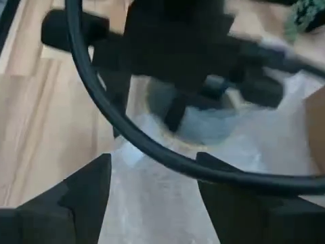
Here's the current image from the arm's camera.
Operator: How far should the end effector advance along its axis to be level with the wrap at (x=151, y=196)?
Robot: About 111 millimeters.
